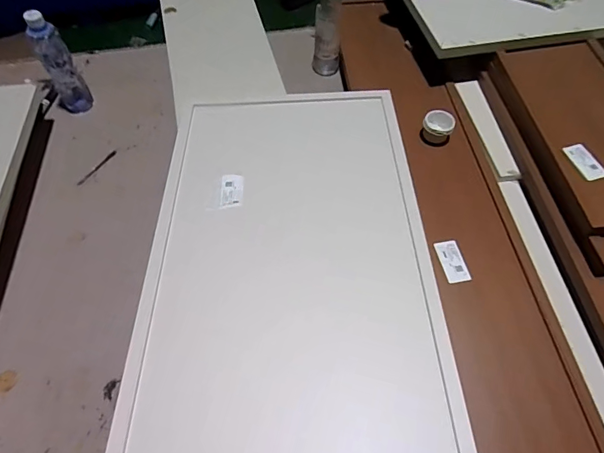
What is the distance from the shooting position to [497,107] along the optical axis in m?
0.80

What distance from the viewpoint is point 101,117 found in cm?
88.8

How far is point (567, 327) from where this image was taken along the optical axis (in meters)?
0.62

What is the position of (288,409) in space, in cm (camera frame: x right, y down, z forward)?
(-1.9, 26.2, 54.3)

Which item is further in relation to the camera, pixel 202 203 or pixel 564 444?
pixel 202 203

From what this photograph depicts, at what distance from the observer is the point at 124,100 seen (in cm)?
90.8

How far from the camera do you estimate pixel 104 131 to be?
0.87m

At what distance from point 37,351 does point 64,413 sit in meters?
0.12

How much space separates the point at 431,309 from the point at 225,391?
31.3cm

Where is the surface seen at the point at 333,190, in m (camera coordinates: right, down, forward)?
(0.065, -0.071, 0.798)

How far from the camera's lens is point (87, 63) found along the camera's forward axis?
0.96 meters

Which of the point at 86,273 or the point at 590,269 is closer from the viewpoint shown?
the point at 590,269

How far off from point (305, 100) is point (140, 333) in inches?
21.38

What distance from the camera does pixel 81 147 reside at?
2.749ft

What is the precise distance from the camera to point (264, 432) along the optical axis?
523 mm

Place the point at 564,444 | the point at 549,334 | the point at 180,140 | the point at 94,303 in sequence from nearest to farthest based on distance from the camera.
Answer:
1. the point at 564,444
2. the point at 549,334
3. the point at 94,303
4. the point at 180,140

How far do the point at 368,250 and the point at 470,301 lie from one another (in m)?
0.19

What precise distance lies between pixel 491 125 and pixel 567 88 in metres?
0.16

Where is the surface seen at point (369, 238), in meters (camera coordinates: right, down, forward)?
(0.129, 0.023, 0.734)

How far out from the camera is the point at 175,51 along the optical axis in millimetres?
929

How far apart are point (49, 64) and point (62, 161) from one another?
0.19 meters

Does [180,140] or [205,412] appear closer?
[205,412]

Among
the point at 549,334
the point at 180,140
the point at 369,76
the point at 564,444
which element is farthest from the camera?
the point at 369,76
